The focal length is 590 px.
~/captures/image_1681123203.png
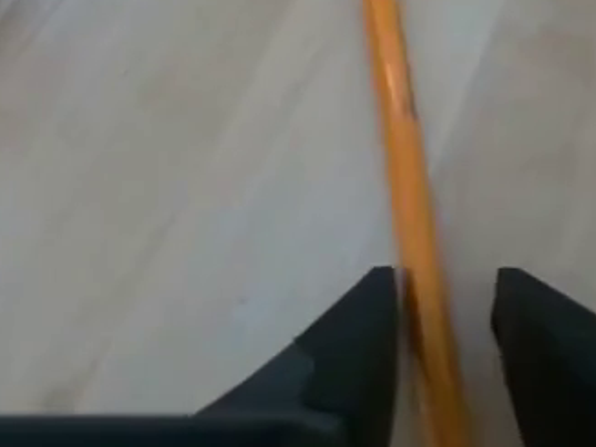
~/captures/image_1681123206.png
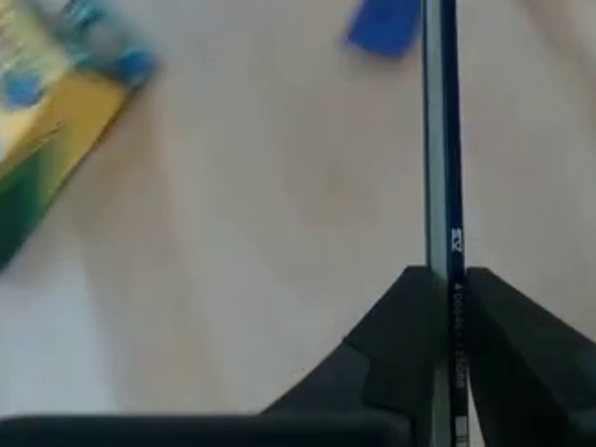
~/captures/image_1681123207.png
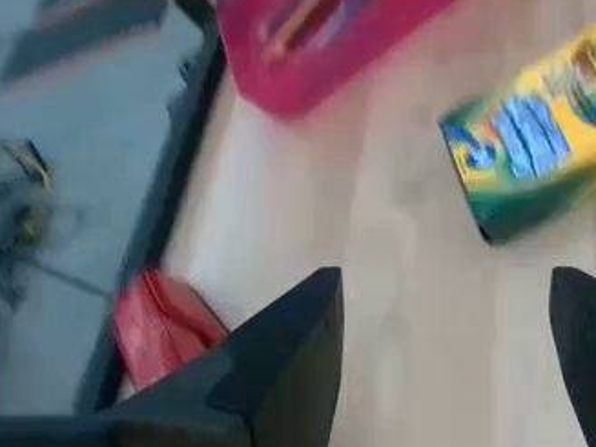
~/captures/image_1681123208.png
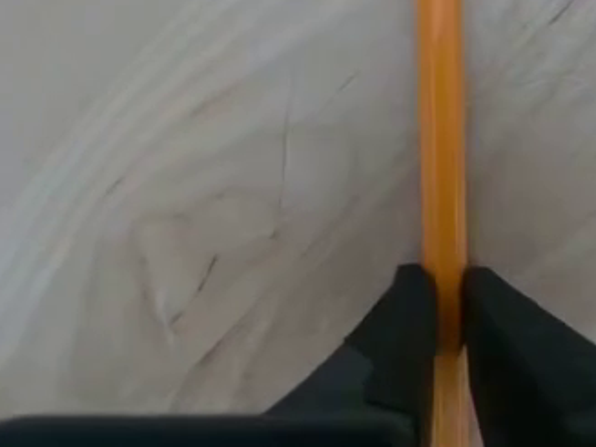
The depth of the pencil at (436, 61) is 0.086 m.
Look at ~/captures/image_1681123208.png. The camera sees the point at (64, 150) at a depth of 0.103 m.
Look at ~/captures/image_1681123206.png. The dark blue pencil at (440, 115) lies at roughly 0.105 m from the camera.
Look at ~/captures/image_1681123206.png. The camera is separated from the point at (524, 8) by 0.166 m.
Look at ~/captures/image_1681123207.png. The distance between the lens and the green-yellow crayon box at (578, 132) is 0.242 m.
